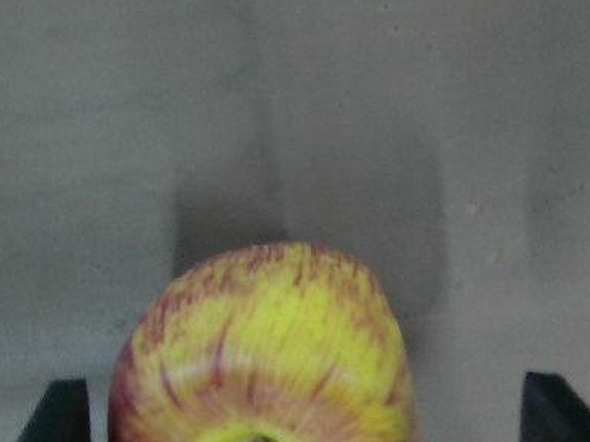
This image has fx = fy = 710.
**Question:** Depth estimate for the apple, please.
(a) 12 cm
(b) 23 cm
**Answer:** (a)

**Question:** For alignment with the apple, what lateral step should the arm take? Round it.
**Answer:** left 1 cm

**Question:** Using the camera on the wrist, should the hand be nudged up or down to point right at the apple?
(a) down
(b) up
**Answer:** (b)

